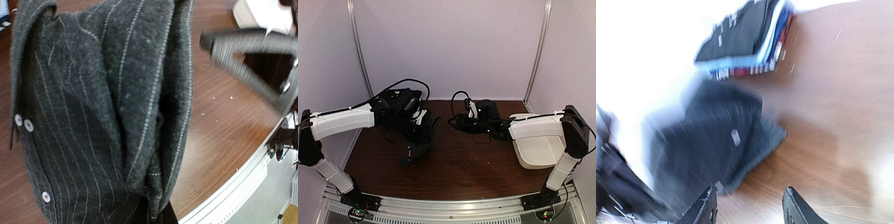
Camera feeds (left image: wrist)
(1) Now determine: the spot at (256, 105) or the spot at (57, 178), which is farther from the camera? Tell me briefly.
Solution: The spot at (256, 105), I'd say.
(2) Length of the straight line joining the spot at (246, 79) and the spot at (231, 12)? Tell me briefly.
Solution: I'd say 43.5cm.
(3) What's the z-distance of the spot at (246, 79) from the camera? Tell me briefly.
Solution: 9.8cm or so.
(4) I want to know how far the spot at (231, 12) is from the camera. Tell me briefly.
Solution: The spot at (231, 12) sits about 36.9cm away.
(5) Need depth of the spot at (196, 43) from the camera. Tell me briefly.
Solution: Approximately 30.8cm.
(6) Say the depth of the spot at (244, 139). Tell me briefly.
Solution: The spot at (244, 139) sits about 36.0cm away.
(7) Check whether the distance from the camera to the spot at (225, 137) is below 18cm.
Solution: no
